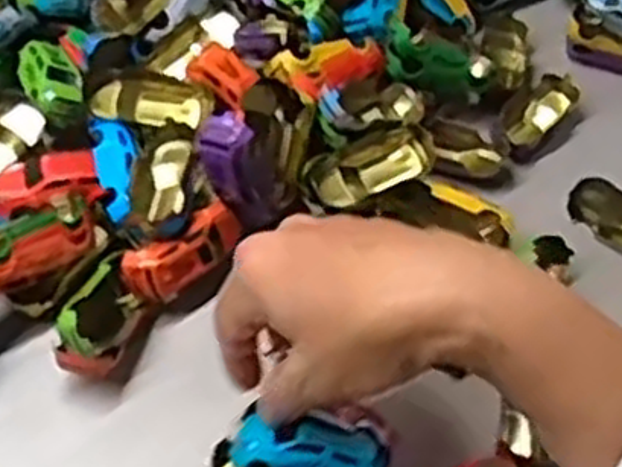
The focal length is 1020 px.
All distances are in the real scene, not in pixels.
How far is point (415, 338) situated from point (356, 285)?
0.028 metres

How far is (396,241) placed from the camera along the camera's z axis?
36.1 centimetres

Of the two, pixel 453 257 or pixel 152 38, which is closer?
pixel 453 257

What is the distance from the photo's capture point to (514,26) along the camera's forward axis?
2.100ft

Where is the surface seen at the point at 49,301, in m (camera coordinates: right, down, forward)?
(-0.124, 0.033, 0.498)

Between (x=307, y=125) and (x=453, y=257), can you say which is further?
(x=307, y=125)

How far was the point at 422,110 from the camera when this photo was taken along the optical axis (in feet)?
1.864

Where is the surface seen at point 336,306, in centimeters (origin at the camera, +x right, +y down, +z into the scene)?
(0.9, 2.6, 36.1)

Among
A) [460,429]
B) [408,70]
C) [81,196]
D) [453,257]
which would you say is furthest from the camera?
[408,70]

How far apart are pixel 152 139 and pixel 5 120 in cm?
8.3

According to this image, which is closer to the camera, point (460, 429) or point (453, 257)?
point (453, 257)

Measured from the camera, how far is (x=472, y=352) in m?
0.344

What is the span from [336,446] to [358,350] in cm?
7.9

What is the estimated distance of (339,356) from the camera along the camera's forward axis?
364 millimetres

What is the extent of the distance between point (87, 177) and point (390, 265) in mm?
216

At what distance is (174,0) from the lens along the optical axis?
1.972ft

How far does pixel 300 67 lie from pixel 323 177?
6.1cm

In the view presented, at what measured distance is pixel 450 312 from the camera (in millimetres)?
344

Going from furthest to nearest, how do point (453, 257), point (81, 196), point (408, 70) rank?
point (408, 70)
point (81, 196)
point (453, 257)

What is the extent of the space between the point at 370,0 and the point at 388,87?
5.2cm

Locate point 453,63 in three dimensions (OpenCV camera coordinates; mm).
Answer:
(80, -96, 570)

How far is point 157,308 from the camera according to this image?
505 millimetres

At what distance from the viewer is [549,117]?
0.597 metres
